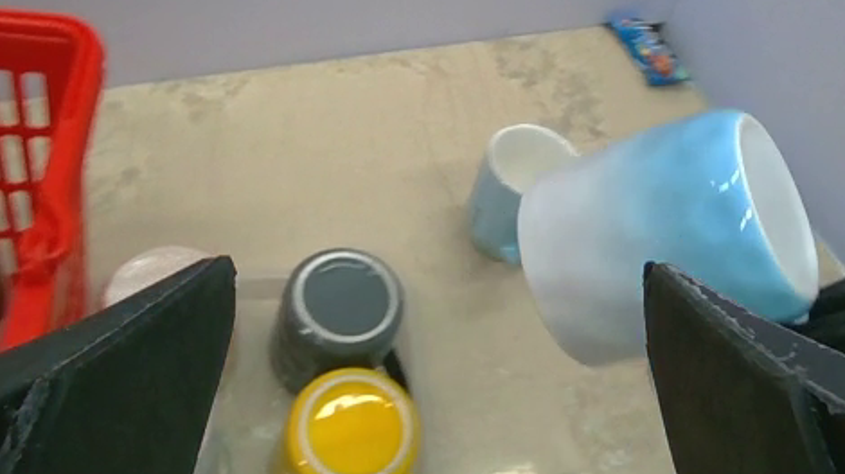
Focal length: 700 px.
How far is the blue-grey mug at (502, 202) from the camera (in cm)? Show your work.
Actual size ≈ 12.4 cm
Endpoints: (478, 248), (545, 127)
Apparent size = √((545 − 478)² + (248 − 127)²) = 138 px
Depth = focal length × actual size / apparent size = 700 × 12.4 / 138 = 62.9 cm
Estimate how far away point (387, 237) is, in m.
0.631
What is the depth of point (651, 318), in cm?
14.1
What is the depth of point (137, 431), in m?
0.105
